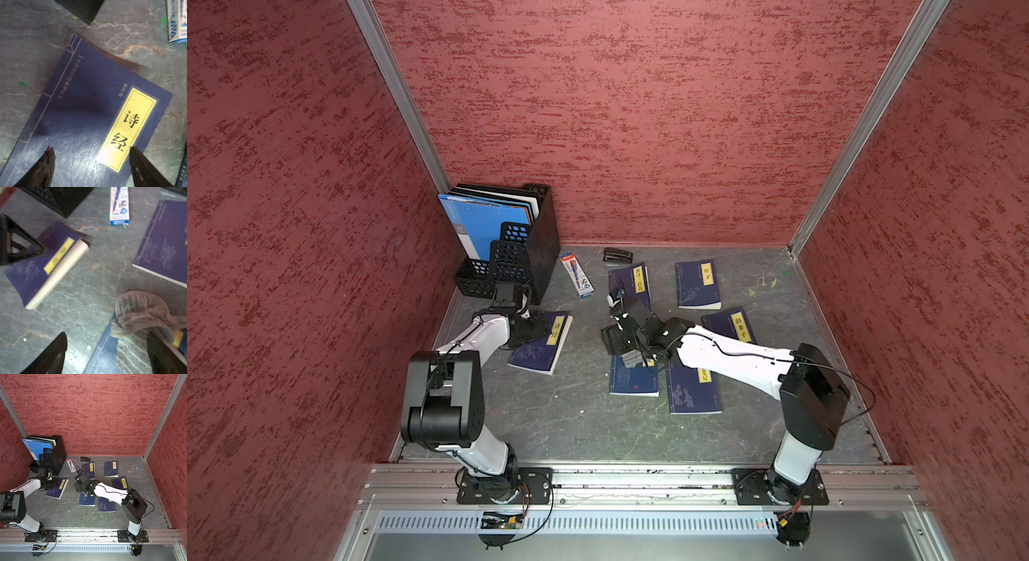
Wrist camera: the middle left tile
Input: Is the crumpled grey cloth seen at (139, 314) at a distance of less than 20 centimeters from the tips of the gripper fingers? Answer in JSON.
Output: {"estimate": true}
